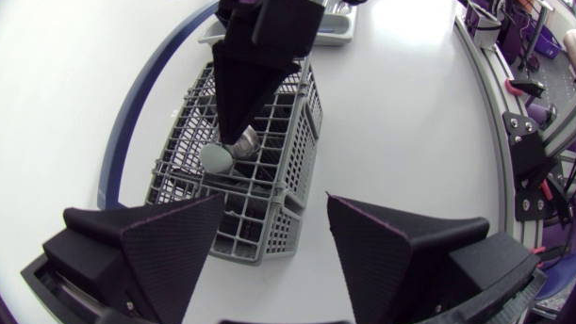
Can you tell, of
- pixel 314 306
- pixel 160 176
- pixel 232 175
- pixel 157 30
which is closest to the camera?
pixel 232 175

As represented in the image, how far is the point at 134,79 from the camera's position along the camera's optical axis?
0.52 meters

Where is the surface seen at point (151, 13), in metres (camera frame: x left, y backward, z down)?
(0.479, -0.494, -0.505)

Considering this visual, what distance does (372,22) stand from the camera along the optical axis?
0.37 m

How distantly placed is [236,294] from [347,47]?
454mm

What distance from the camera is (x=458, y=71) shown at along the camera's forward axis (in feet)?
0.90

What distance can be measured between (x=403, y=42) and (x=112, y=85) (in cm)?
76.9

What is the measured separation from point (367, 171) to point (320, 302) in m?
0.18

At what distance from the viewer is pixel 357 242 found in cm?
7.4

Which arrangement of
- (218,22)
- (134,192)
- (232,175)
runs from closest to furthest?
(232,175), (134,192), (218,22)

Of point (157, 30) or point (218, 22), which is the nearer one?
point (218, 22)

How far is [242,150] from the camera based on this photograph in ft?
0.54

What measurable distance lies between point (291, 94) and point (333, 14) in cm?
30.3

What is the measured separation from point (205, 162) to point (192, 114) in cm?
8.6

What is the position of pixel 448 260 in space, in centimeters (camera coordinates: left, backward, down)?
(-3.8, -3.6, 2.4)

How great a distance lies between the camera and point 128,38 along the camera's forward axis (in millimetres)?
451

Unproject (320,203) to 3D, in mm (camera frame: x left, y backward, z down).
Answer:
(-42, -266, 54)

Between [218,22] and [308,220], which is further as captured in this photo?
[218,22]

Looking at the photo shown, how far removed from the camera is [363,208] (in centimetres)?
7.5

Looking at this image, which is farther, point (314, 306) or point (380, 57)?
point (380, 57)

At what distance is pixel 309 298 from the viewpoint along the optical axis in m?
0.22

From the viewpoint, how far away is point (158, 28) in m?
0.55

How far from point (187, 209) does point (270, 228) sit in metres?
0.10
